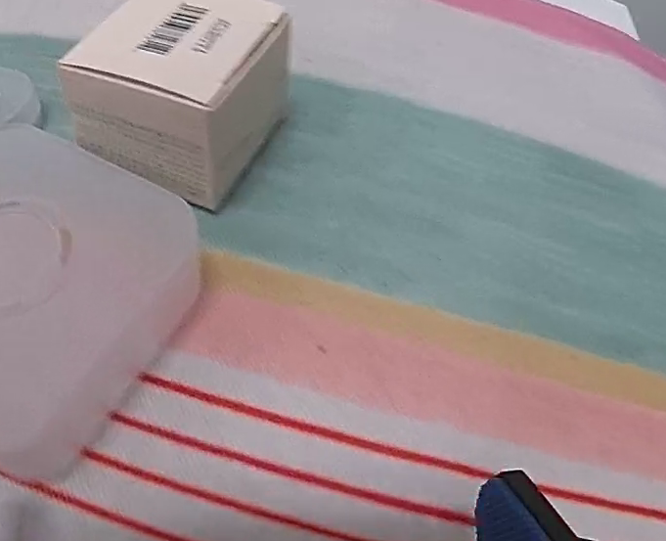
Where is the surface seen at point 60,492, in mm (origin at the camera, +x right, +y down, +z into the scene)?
(-64, 54, 127)

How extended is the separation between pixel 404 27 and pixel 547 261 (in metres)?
0.122

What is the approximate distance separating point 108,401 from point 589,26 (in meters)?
0.281

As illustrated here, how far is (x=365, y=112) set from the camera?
0.210 metres

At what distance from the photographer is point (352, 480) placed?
139 millimetres

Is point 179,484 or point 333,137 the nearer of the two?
point 179,484

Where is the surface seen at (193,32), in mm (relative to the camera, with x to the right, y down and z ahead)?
(-37, -67, 156)

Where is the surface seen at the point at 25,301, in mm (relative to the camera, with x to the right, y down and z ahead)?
(-70, 7, 126)

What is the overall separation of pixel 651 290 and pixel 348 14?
16.4 centimetres

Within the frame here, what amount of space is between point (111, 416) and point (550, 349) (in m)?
0.123

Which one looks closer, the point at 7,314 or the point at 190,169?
the point at 7,314

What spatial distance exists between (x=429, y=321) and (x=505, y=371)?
2.6cm

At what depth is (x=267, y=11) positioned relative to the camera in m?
0.165

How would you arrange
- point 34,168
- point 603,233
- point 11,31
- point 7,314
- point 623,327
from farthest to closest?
point 11,31 → point 603,233 → point 623,327 → point 34,168 → point 7,314

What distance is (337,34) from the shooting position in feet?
0.772

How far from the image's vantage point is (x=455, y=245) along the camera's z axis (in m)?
0.183

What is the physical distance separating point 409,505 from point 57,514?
85mm

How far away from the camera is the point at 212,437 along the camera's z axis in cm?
14.1

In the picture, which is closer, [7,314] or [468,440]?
[7,314]

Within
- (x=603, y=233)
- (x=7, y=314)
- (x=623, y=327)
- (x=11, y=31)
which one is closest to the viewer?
(x=7, y=314)

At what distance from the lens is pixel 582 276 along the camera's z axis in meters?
0.184

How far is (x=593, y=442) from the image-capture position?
0.502 feet

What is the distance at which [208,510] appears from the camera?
131mm
